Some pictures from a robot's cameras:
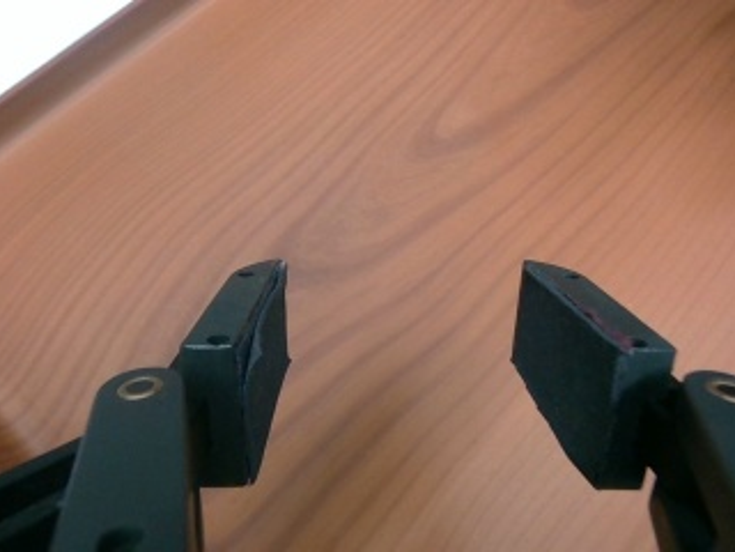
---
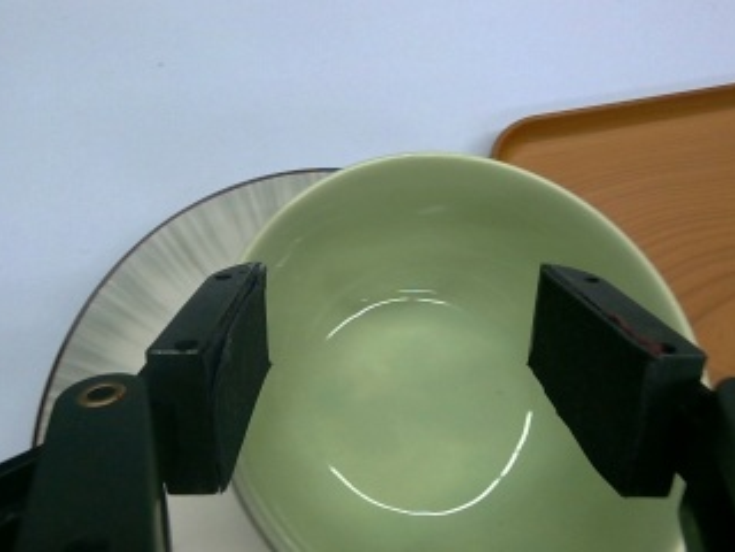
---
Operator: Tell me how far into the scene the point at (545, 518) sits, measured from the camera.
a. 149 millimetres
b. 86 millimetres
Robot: a
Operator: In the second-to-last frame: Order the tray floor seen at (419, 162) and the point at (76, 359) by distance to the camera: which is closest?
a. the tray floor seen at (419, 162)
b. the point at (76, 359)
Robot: b
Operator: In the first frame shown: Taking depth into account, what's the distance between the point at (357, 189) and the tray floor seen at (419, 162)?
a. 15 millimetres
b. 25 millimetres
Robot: b
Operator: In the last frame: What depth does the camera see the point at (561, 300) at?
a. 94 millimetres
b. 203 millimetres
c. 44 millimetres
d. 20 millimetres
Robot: a
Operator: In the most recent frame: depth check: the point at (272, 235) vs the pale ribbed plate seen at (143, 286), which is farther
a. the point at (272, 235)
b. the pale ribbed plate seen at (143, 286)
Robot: b
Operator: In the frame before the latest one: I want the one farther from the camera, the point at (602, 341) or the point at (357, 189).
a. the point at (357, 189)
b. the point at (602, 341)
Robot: a
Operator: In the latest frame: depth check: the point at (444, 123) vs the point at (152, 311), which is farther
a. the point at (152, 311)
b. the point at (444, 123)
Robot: b
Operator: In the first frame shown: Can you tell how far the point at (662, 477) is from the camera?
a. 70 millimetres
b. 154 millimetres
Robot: a
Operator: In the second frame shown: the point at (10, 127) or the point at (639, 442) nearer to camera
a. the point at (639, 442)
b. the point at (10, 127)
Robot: a
